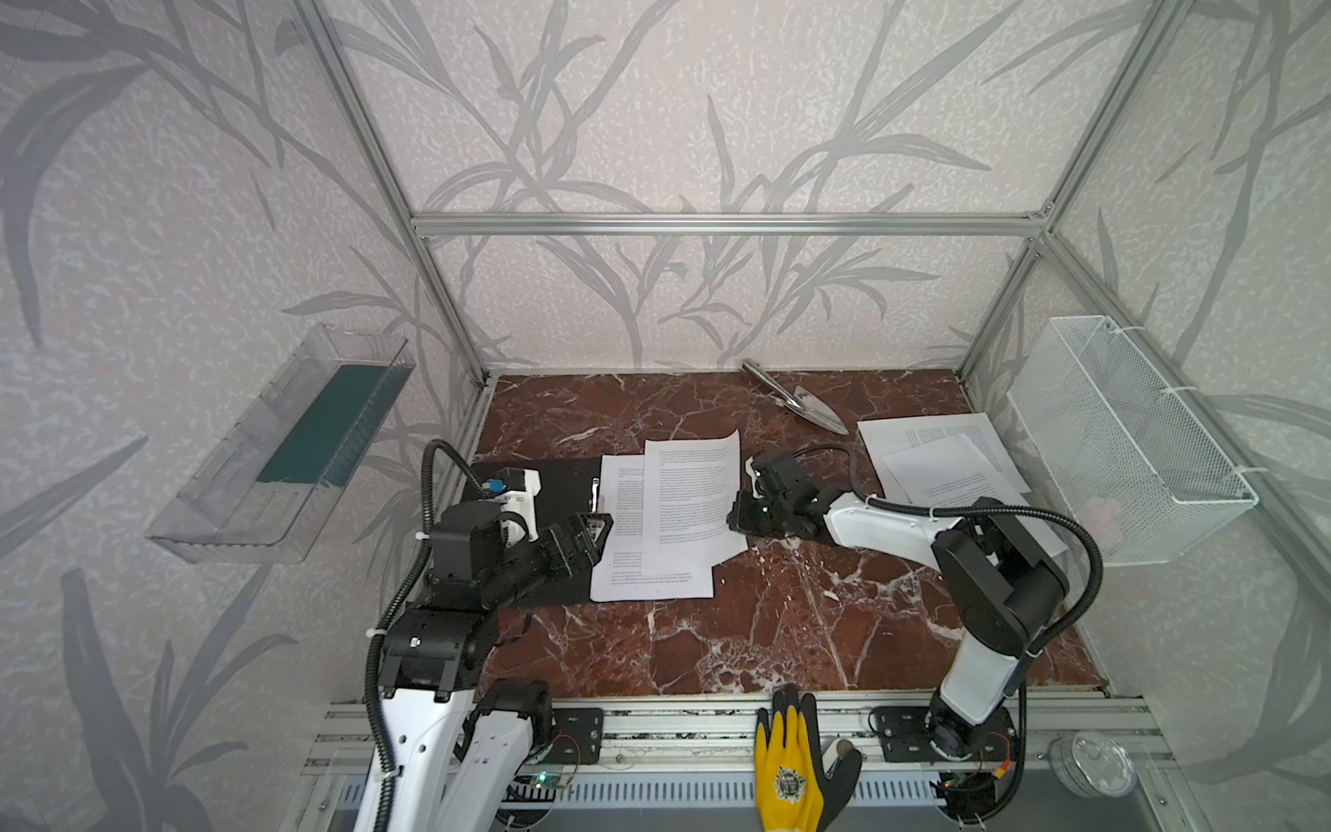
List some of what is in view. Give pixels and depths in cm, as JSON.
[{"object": "yellow black work glove", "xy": [795, 790], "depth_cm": 69.5}, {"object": "aluminium frame post", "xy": [466, 344], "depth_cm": 117.4}, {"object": "silver metal trowel", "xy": [798, 399], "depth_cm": 117.7}]
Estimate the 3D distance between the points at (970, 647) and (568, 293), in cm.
95.2
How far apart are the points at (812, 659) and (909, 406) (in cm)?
63.0
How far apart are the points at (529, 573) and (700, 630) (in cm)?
38.6
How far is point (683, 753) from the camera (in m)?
0.745
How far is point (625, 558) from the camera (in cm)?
93.4
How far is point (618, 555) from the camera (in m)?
0.937
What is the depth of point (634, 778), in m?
0.726
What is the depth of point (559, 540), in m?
0.595
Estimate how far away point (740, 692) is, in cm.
79.7
